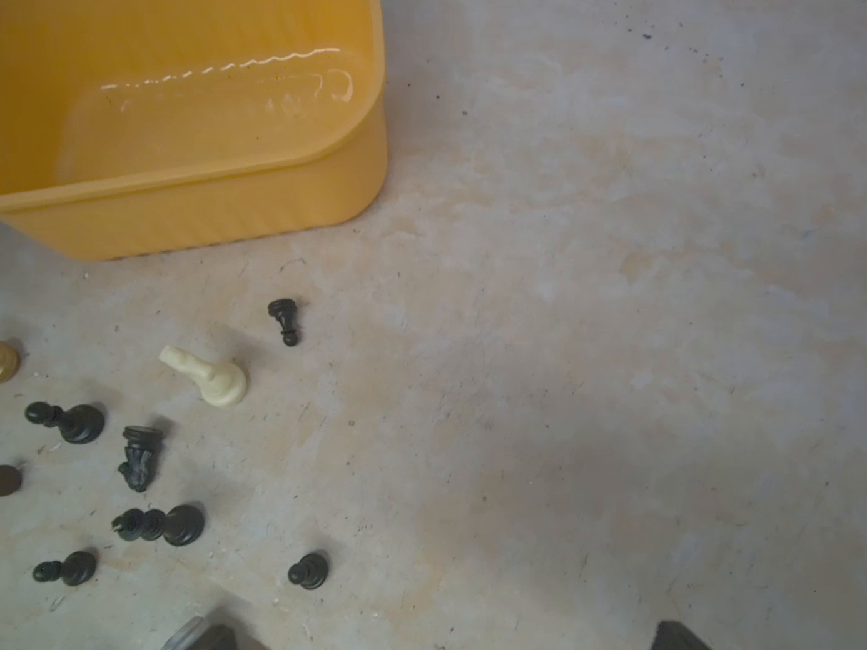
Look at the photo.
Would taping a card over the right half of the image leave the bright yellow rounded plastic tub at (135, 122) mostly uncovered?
yes

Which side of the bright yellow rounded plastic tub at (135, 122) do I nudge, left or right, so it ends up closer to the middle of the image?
left

